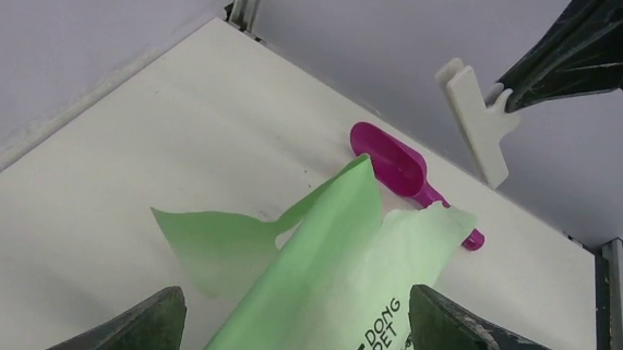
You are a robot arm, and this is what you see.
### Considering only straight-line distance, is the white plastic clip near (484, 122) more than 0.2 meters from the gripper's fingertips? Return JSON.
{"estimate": true}

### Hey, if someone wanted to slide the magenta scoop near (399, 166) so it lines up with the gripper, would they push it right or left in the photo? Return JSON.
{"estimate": "left"}

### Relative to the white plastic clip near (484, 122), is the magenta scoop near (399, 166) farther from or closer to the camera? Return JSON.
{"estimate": "farther"}

